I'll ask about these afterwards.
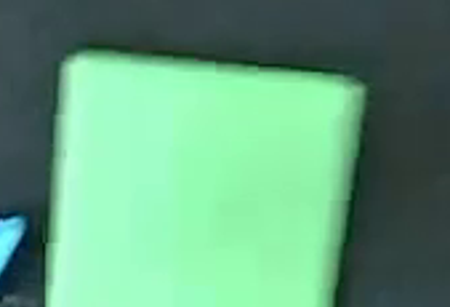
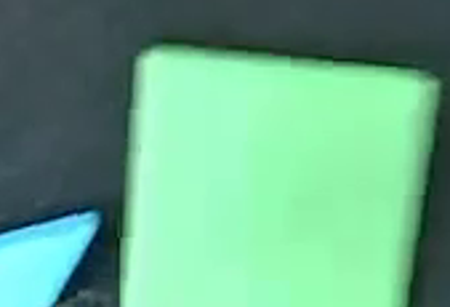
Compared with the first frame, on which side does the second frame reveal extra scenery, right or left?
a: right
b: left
b
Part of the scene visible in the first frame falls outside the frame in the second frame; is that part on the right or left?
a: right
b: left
a
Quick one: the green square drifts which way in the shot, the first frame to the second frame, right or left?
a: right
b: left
a
